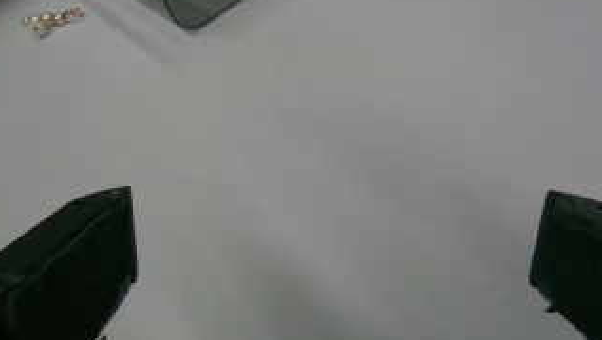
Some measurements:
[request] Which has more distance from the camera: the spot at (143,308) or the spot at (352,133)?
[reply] The spot at (352,133)
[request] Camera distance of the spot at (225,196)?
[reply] Approx. 18.4 centimeters
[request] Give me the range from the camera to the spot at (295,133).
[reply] Approx. 19.8 centimeters
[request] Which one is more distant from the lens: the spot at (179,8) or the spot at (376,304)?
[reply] The spot at (179,8)
